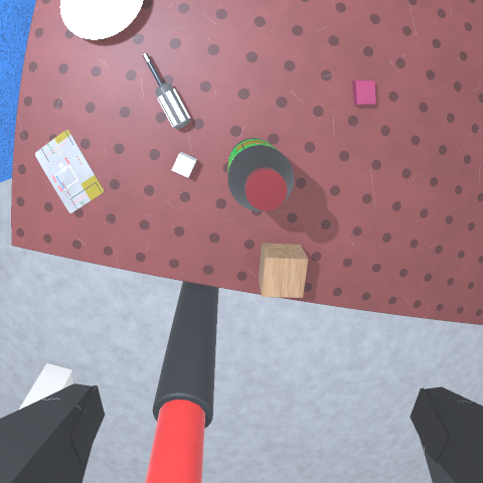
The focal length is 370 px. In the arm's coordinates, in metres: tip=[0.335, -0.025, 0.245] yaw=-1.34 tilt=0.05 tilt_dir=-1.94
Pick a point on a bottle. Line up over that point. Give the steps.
Bottle: at (262, 180)
Going straight down, the gripper lands at: (237, 190)
Offset right in the picture ≈ 0.016 m
Offset up in the picture ≈ 0.014 m
Picture right, in the arm's axes = (cos(yaw), sin(yaw)) = (cos(-1.34), sin(-1.34)) = (0.229, -0.973)
Picture up, in the arm's axes = (-sin(yaw), cos(yaw)) = (0.973, 0.229)
Move = offset right · picture right + offset up · picture up = 0.016 · (0.229, -0.973) + 0.014 · (0.973, 0.229) = (0.017, -0.012) m
Goal = tip + move = (0.335, -0.025) + (0.017, -0.012) = (0.352, -0.037) m
Distance to move = √(0.017² + (-0.012)²) = 0.021 m
Lined up before the move (within 0.02 m)? 0.021 ≥ 0.02, so no
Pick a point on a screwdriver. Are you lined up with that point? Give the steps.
Screwdriver: at (169, 100)
Going straight down, the gripper lands at: (237, 190)
Offset right in the picture ≈ -0.069 m
Offset up in the picture ≈ 0.074 m
Picture right, in the arm's axes = (cos(yaw), sin(yaw)) = (cos(-1.34), sin(-1.34)) = (0.229, -0.973)
Picture up, in the arm's axes = (-sin(yaw), cos(yaw)) = (0.973, 0.229)
Move = offset right · picture right + offset up · picture up = -0.069 · (0.229, -0.973) + 0.074 · (0.973, 0.229) = (0.056, 0.084) m
Goal = tip + move = (0.335, -0.025) + (0.056, 0.084) = (0.391, 0.059) m
Distance to move = √(0.056² + 0.084²) = 0.101 m
Lined up (within 0.02 m)? 0.101 ≥ 0.02, so no
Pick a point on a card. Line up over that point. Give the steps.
Card: at (68, 171)
Going straight down, the gripper lands at: (237, 190)
Offset right in the picture ≈ -0.193 m
Offset up in the picture ≈ -0.001 m
Picture right, in the arm's axes = (cos(yaw), sin(yaw)) = (cos(-1.34), sin(-1.34)) = (0.229, -0.973)
Picture up, in the arm's axes = (-sin(yaw), cos(yaw)) = (0.973, 0.229)
Move = offset right · picture right + offset up · picture up = -0.193 · (0.229, -0.973) + (-0.001) · (0.973, 0.229) = (-0.045, 0.188) m
Goal = tip + move = (0.335, -0.025) + (-0.045, 0.188) = (0.290, 0.163) m
Distance to move = √((-0.045)² + 0.188²) = 0.193 m
Lined up before the move (within 0.02 m)? 0.193 ≥ 0.02, so no
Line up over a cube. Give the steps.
Cube: at (184, 164)
Going straight down, the gripper lands at: (237, 190)
Offset right in the picture ≈ -0.054 m
Offset up in the picture ≈ 0.007 m
Picture right, in the arm's axes = (cos(yaw), sin(yaw)) = (cos(-1.34), sin(-1.34)) = (0.229, -0.973)
Picture up, in the arm's axes = (-sin(yaw), cos(yaw)) = (0.973, 0.229)
Move = offset right · picture right + offset up · picture up = -0.054 · (0.229, -0.973) + 0.007 · (0.973, 0.229) = (-0.006, 0.054) m
Goal = tip + move = (0.335, -0.025) + (-0.006, 0.054) = (0.329, 0.029) m
Distance to move = √((-0.006)² + 0.054²) = 0.054 m
Lined up before the move (within 0.02 m)? 0.054 ≥ 0.02, so no
